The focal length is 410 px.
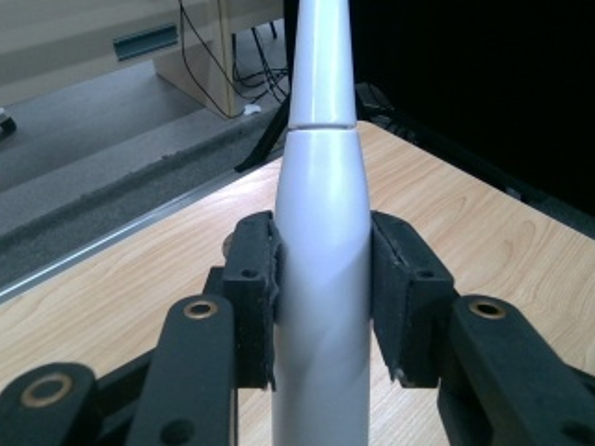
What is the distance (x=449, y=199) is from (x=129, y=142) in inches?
51.35

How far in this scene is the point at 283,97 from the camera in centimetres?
164.9

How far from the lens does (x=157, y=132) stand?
1.484 meters

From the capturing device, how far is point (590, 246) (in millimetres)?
380

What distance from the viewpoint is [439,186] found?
1.416 ft

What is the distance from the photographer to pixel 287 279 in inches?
3.69

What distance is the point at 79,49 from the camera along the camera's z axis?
1080mm

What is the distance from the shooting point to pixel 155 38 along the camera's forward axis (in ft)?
3.967

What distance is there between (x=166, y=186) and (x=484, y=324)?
4.357ft

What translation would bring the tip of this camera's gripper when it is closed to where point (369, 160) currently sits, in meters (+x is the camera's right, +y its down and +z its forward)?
(0.076, -0.078, 0.348)

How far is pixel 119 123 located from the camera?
151.6cm

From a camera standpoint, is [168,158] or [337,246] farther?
[168,158]

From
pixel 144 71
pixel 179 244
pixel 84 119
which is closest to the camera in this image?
pixel 179 244

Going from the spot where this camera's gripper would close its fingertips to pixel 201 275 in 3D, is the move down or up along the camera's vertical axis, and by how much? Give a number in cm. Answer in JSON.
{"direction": "down", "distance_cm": 3.8}

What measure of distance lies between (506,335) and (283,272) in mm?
47

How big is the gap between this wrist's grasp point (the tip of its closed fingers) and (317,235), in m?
0.023

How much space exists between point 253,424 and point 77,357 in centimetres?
14.1

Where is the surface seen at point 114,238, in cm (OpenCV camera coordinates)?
(-53.3, 4.6, 114.8)

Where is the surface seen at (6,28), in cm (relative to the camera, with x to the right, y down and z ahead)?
(-71.5, -47.8, 95.1)

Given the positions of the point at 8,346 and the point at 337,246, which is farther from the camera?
the point at 8,346

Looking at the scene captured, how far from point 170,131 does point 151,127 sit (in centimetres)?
8.1

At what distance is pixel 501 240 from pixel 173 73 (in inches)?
62.90

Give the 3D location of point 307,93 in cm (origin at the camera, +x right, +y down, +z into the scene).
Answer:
(0.2, -3.0, 9.5)

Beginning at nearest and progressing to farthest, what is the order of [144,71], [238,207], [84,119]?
[238,207], [84,119], [144,71]

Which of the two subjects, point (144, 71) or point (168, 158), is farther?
point (144, 71)

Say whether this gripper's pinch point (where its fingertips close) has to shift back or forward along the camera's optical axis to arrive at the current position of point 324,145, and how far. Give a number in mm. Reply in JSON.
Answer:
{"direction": "back", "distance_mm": 22}

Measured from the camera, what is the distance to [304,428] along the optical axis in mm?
95
